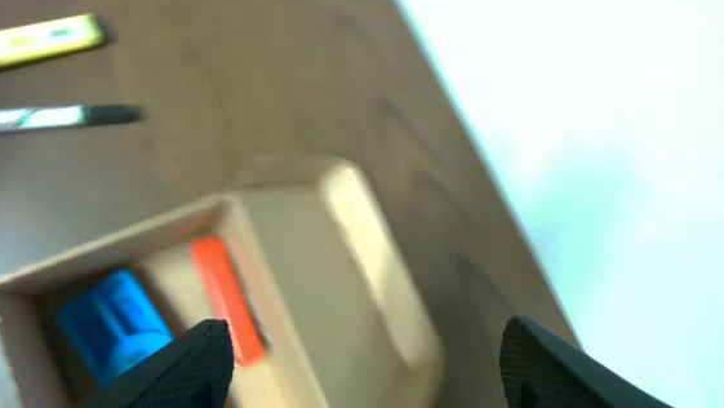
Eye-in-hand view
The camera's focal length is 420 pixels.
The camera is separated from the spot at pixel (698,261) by 41.8 cm.
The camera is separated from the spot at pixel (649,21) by 38.9 cm.
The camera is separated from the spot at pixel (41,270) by 23.7 cm.
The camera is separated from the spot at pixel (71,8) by 35.9 cm.
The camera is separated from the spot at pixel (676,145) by 40.1 cm.
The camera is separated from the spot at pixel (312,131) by 43.0 cm.
